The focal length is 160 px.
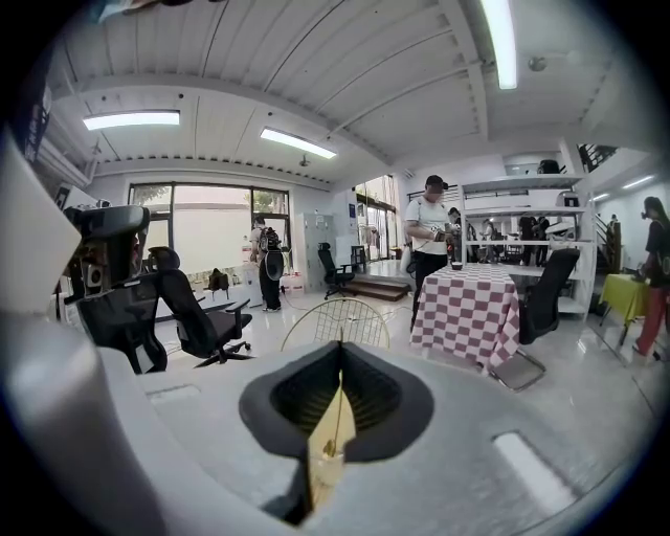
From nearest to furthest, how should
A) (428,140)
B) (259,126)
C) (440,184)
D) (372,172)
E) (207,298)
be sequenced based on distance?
1. (440,184)
2. (259,126)
3. (428,140)
4. (207,298)
5. (372,172)

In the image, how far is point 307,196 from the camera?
13.814ft

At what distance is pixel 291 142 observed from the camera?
1905 millimetres

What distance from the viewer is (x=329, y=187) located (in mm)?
4486

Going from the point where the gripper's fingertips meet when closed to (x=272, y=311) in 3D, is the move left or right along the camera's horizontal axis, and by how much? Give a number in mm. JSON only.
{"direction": "left", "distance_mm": 1211}

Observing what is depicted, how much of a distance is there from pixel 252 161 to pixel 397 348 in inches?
164.67

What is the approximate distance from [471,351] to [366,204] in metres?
5.442

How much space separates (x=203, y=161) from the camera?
2.271m

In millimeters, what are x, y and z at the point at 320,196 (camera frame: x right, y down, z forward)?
(-515, -2035, 4489)

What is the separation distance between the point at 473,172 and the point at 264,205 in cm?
810.9

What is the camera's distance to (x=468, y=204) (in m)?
5.997

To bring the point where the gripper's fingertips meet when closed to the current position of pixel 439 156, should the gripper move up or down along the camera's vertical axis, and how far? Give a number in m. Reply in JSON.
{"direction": "up", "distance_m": 2.181}

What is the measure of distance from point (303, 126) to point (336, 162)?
1429 millimetres

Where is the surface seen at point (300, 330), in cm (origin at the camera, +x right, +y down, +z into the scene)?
(-52.4, 92.9, 210.7)

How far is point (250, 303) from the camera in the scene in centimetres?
298.9

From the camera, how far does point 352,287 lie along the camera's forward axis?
11.394 ft

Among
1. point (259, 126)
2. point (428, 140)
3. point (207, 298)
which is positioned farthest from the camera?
point (207, 298)

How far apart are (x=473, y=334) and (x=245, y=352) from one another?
7.216ft

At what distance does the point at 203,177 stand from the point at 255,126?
1.703 metres

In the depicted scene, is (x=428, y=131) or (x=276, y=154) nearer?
(x=428, y=131)

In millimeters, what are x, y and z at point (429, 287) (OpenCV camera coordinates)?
(678, 170, 1073)

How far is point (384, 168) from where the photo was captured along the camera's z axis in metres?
3.250

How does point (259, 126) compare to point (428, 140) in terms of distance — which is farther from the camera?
point (428, 140)

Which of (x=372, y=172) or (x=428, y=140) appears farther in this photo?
(x=372, y=172)

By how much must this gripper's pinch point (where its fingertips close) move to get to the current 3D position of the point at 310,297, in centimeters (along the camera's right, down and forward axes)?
(-61.6, 69.6, 337.3)

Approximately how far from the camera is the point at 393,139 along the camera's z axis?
7.859 feet

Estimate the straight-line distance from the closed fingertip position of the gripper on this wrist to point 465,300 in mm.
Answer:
1190
